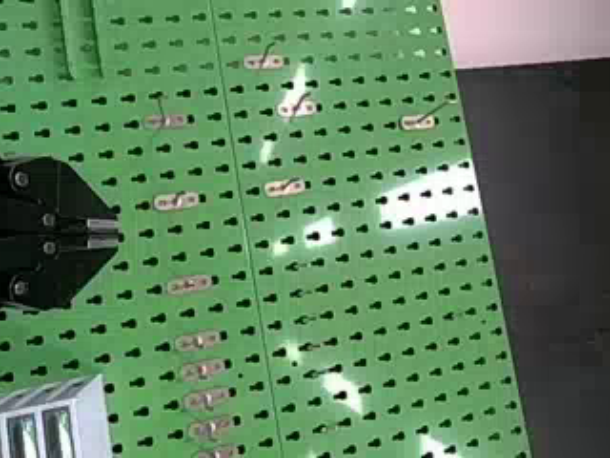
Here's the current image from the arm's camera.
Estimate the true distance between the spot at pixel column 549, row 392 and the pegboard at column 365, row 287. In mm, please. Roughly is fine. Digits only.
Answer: 528
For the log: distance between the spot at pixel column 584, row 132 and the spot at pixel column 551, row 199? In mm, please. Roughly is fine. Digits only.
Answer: 193
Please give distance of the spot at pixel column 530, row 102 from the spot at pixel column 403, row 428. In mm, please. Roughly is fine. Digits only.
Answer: 789
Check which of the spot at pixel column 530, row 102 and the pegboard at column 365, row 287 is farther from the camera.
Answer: spot at pixel column 530, row 102
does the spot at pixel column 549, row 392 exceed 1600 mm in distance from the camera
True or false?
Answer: False.
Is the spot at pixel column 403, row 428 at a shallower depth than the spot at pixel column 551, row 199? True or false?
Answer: True.
